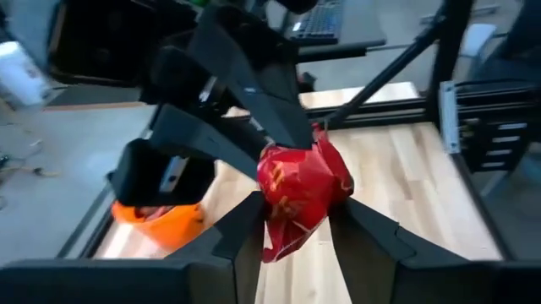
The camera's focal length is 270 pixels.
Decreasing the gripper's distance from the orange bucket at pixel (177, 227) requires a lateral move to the left.
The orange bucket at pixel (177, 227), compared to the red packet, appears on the left side in the image.
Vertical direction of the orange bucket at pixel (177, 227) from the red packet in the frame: down
